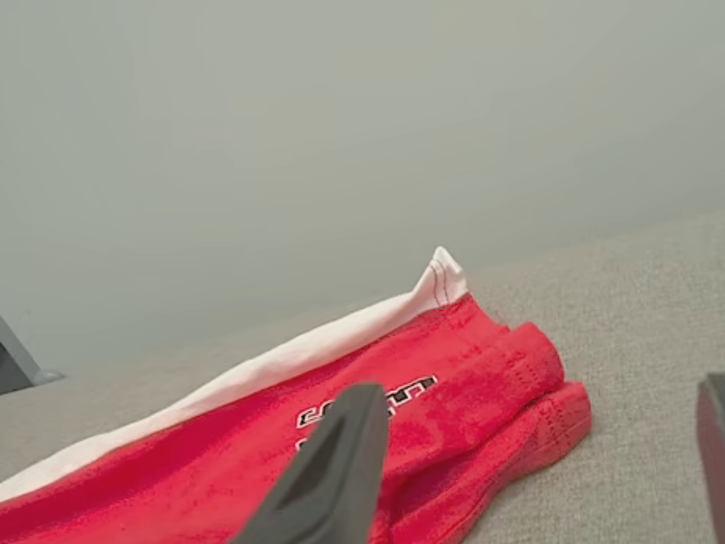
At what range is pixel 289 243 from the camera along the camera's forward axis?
0.825m

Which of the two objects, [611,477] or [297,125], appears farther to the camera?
[297,125]

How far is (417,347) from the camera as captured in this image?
342 mm

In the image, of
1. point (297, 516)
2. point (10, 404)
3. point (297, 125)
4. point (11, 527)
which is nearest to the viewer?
point (297, 516)

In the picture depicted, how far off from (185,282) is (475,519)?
680 millimetres

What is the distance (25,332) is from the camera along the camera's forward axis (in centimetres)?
97.6

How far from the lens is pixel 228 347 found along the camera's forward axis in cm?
48.7

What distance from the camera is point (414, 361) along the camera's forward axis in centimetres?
33.2

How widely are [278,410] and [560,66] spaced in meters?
0.454

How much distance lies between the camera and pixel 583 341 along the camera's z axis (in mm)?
320

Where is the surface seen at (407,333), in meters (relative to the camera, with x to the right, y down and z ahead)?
(0.020, 0.029, 0.355)

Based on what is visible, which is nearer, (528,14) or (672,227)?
(672,227)

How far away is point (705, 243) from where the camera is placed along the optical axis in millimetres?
367

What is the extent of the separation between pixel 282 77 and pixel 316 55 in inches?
1.57

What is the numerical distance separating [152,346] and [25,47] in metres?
0.325

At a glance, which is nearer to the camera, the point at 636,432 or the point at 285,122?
the point at 636,432

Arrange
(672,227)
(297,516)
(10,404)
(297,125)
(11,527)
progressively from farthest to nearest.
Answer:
(297,125), (10,404), (672,227), (11,527), (297,516)

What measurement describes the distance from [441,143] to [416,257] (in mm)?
121

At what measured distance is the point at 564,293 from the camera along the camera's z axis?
0.375 meters

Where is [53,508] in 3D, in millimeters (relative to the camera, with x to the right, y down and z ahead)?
(-118, 93, 325)

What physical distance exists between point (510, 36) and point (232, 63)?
252 millimetres

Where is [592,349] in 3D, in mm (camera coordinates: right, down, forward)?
(95, 33, 311)

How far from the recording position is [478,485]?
0.800ft
